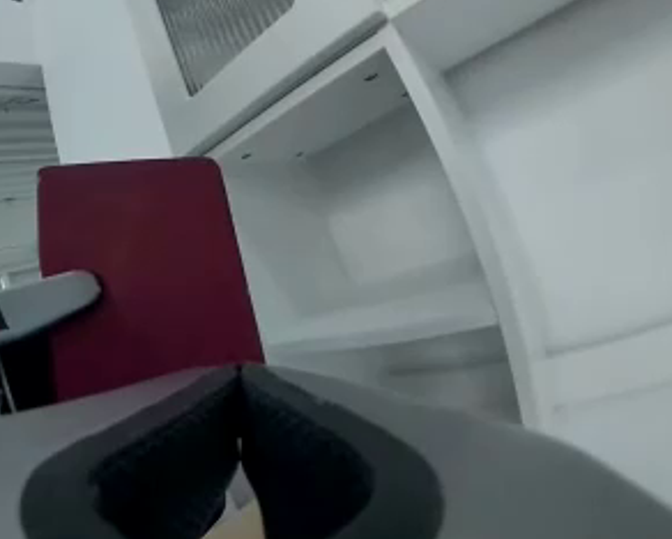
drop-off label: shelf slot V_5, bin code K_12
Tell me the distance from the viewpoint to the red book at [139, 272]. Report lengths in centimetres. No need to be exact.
23
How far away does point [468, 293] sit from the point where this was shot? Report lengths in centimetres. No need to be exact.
35
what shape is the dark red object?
rectangular with rounded corners
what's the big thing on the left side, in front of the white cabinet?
a dark red book or folder
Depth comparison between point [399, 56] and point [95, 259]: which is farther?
point [399, 56]
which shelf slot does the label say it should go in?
it should go in shelf slot V_5.
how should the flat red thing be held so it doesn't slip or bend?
firmly by its edge, kept upright
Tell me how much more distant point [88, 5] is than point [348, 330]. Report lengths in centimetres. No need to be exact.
39
